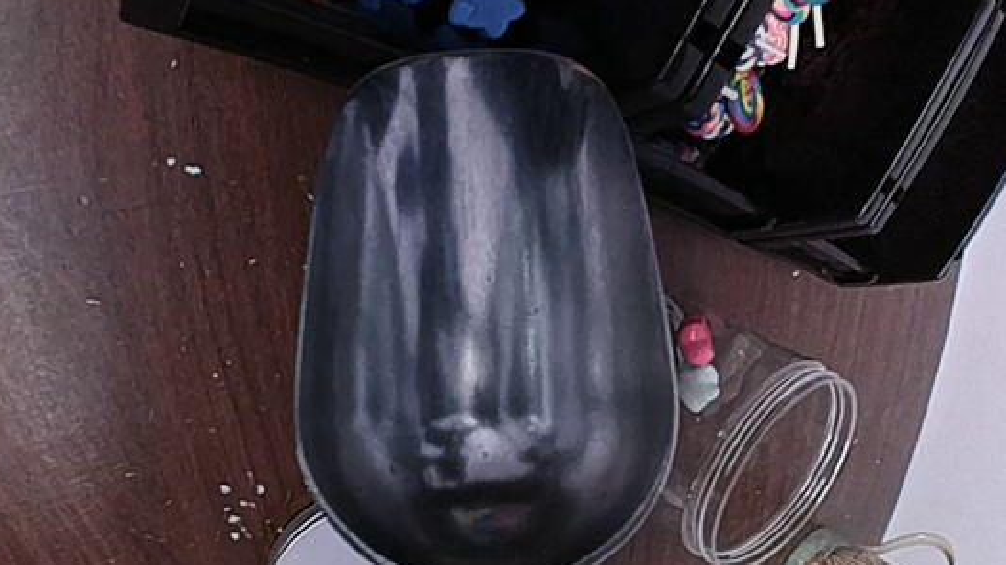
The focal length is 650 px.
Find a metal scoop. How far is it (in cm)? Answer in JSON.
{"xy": [489, 403], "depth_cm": 9.7}
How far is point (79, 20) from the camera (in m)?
0.150
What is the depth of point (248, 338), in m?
0.203
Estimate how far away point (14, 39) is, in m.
0.142
